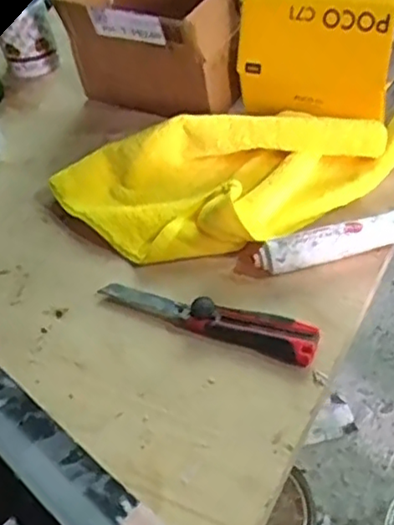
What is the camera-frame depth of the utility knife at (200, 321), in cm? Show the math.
Edges: (109, 283), (315, 352)
Real size across the view ~ 20.2 cm
Apparent size = sqrt((315 - 109)**2 + (352 - 283)**2) = 217 px
Focal length ~ 650 px
Depth = focal length * real size / apparent size = 650 * 20.2 / 217 = 60.5 cm
